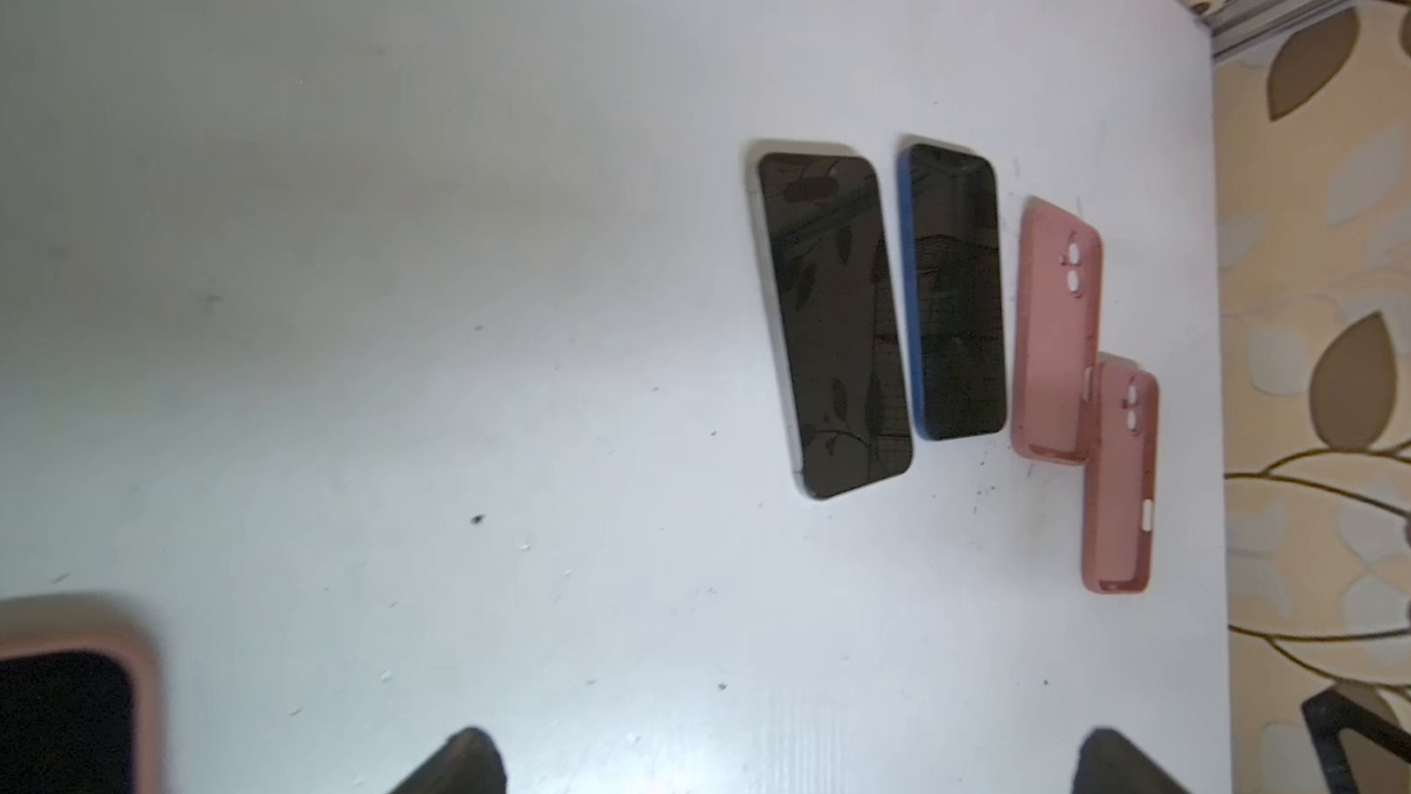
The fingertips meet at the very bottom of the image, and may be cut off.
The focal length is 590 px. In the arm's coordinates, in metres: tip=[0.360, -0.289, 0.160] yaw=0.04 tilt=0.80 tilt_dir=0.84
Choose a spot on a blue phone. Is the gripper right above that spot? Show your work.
Blue phone: at (954, 294)
Going straight down, the gripper lands at: (549, 612)
Error right in the picture: about 0.201 m
Error up in the picture: about 0.137 m
Picture right, in the arm's axes = (cos(yaw), sin(yaw)) = (cos(0.04), sin(0.04)) = (0.999, 0.040)
Picture up, in the arm's axes = (-sin(yaw), cos(yaw)) = (-0.040, 0.999)
Move = error right * picture right + error up * picture up = 0.201 * (0.999, 0.040) + 0.137 * (-0.040, 0.999) = (0.195, 0.145) m
Target = tip + move = (0.360, -0.289) + (0.195, 0.145) = (0.555, -0.144) m
Distance to move = sqrt(0.195^2 + 0.145^2) = 0.243 m
Lined up (within 0.02 m)? 0.243 >= 0.02, so no
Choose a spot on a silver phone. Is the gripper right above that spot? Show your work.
Silver phone: at (831, 322)
Going straight down, the gripper lands at: (549, 612)
Error right in the picture: about 0.117 m
Error up in the picture: about 0.111 m
Picture right, in the arm's axes = (cos(yaw), sin(yaw)) = (cos(0.04), sin(0.04)) = (0.999, 0.040)
Picture up, in the arm's axes = (-sin(yaw), cos(yaw)) = (-0.040, 0.999)
Move = error right * picture right + error up * picture up = 0.117 * (0.999, 0.040) + 0.111 * (-0.040, 0.999) = (0.112, 0.116) m
Target = tip + move = (0.360, -0.289) + (0.112, 0.116) = (0.472, -0.173) m
Distance to move = sqrt(0.112^2 + 0.116^2) = 0.161 m
Lined up (within 0.02 m)? 0.161 >= 0.02, so no
